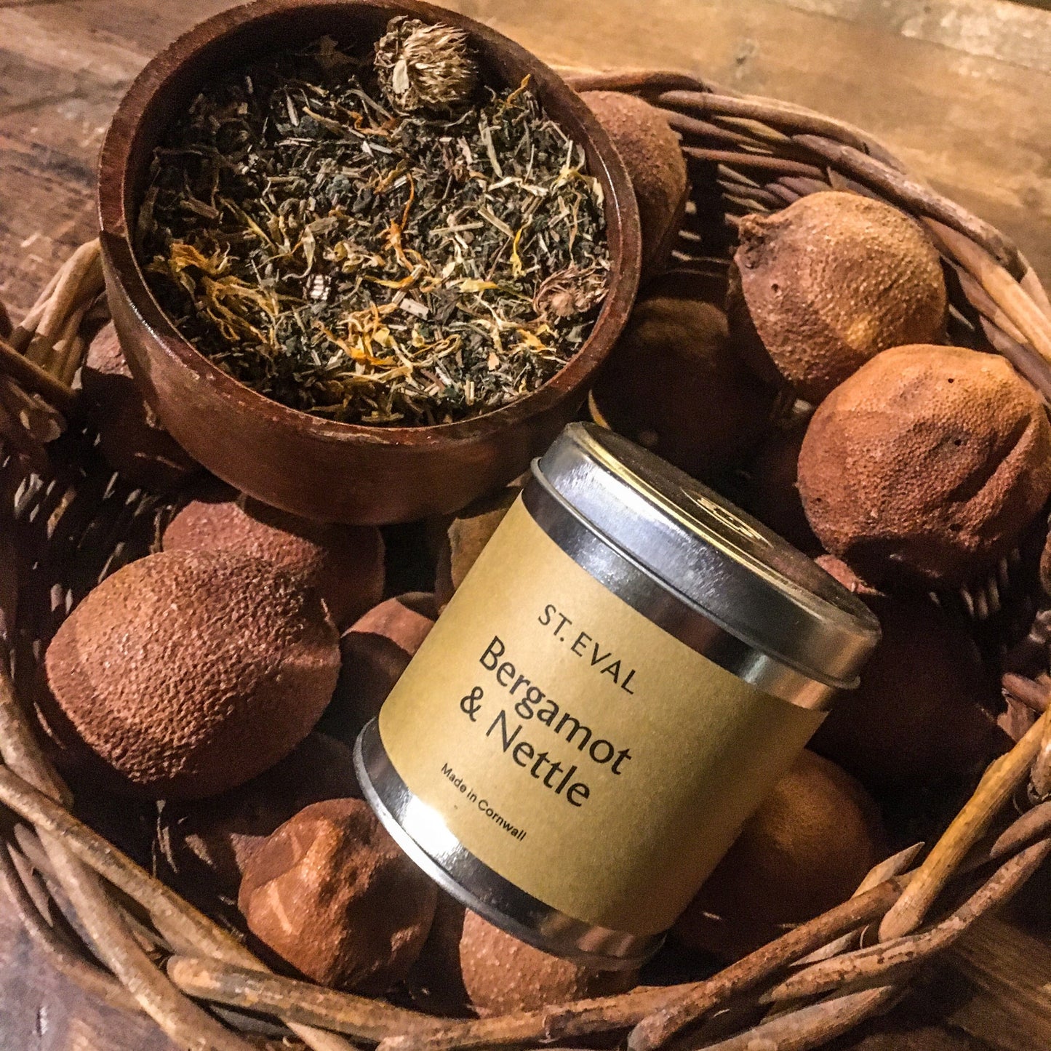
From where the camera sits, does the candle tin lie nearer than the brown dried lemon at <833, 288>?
Yes
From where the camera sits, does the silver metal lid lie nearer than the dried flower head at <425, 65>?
Yes
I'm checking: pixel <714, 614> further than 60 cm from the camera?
No
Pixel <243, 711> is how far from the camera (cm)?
29.9 cm
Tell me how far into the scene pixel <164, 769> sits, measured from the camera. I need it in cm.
29.7 cm
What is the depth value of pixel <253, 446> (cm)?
30.4 cm
